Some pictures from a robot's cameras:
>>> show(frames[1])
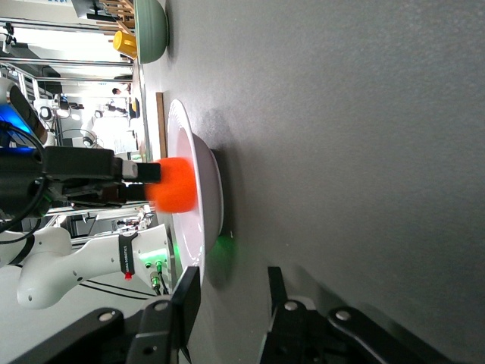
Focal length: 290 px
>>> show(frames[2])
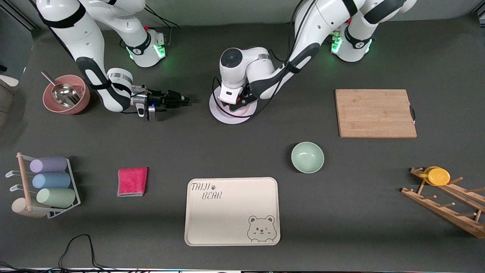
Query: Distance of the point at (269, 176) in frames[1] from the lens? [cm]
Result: 19.6 centimeters
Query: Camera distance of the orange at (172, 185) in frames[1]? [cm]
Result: 32.9 centimeters
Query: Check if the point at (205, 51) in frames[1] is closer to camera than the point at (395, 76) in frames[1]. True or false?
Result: false
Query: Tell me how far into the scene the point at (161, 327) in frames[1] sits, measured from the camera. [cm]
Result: 10.2 centimeters
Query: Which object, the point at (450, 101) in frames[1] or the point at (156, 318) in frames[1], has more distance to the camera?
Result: the point at (156, 318) in frames[1]
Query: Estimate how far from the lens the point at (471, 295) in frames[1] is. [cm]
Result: 8.1 centimeters
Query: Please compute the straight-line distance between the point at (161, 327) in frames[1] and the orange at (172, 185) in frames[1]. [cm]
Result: 23.8 centimeters
